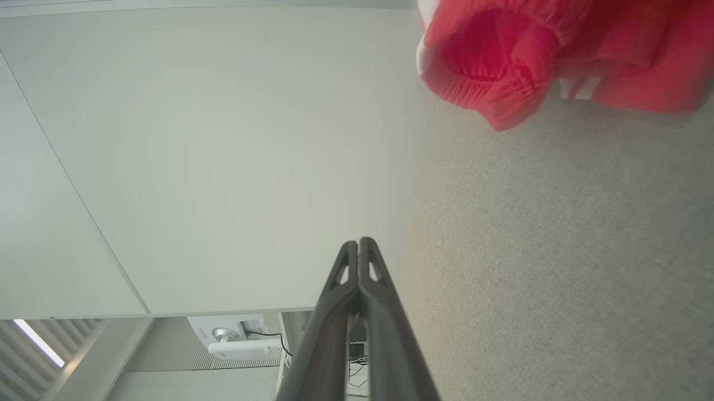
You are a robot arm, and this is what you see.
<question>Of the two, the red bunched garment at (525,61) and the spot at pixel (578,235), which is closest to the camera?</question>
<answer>the red bunched garment at (525,61)</answer>
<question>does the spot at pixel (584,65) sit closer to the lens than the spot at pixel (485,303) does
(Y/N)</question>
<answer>Y</answer>
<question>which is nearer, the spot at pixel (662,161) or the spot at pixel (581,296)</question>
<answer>the spot at pixel (662,161)</answer>
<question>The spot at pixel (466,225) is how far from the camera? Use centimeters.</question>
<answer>25.7 centimetres</answer>
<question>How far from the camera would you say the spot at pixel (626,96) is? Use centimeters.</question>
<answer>10.1 centimetres</answer>
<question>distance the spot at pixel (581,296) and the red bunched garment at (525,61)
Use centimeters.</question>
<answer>12.2 centimetres</answer>
